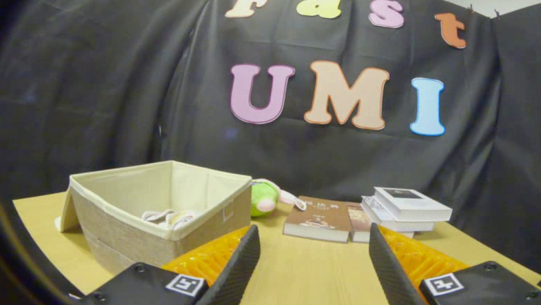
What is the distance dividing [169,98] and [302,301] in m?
1.09

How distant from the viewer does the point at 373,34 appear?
839mm

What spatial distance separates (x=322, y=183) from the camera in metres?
0.93

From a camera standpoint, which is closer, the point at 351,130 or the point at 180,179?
the point at 180,179

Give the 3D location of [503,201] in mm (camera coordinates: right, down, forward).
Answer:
(954, 271, 545)

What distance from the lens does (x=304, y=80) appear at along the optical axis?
0.93 m

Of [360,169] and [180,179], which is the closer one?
[180,179]

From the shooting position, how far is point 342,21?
869 millimetres

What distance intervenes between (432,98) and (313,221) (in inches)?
31.64

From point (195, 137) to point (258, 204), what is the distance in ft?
2.04

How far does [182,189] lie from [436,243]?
2.058 feet

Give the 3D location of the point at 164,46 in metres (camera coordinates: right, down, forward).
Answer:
(-0.569, -0.581, 0.930)

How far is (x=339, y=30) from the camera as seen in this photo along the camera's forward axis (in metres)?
0.88

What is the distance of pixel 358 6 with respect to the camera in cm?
84.5

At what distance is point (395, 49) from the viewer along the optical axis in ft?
2.68

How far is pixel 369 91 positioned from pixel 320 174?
46.1 centimetres

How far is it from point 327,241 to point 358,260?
102 mm

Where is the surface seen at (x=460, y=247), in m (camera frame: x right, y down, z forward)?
(0.456, 0.293, 0.369)

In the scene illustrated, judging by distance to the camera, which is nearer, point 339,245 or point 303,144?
point 339,245

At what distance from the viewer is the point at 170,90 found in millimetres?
1024

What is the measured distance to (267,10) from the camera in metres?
0.96
